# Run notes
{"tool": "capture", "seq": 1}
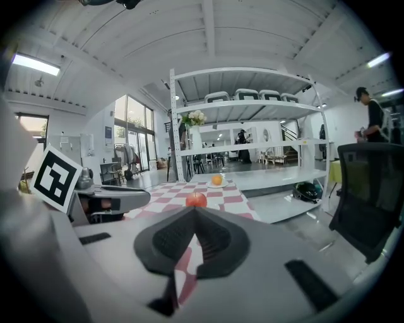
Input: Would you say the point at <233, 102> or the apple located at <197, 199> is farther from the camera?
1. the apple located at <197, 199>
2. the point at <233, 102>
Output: 2. the point at <233, 102>
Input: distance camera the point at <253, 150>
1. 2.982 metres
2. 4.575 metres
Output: 2. 4.575 metres
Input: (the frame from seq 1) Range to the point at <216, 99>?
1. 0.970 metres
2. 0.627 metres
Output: 1. 0.970 metres
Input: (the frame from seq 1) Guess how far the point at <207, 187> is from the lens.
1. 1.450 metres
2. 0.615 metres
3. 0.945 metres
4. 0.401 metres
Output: 2. 0.615 metres
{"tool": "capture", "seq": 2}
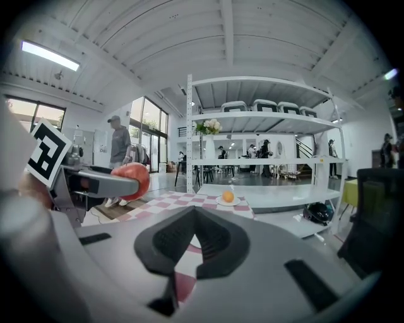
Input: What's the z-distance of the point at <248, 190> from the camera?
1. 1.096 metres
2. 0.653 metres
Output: 1. 1.096 metres
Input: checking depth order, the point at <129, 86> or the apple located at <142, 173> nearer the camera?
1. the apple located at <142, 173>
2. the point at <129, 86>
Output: 1. the apple located at <142, 173>
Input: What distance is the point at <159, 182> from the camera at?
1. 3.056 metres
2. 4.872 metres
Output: 1. 3.056 metres
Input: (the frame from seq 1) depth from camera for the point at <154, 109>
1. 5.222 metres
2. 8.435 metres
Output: 1. 5.222 metres
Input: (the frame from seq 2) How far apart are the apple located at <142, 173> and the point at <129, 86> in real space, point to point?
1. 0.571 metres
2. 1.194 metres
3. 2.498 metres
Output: 3. 2.498 metres
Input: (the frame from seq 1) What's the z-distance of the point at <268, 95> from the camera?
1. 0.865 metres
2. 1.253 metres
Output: 1. 0.865 metres
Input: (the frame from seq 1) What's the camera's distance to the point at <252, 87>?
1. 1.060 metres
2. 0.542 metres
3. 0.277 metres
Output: 1. 1.060 metres
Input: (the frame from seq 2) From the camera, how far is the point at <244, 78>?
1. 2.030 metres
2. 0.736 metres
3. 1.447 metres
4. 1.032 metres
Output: 2. 0.736 metres
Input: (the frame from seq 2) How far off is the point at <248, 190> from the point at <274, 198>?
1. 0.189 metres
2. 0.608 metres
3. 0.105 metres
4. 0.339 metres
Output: 4. 0.339 metres
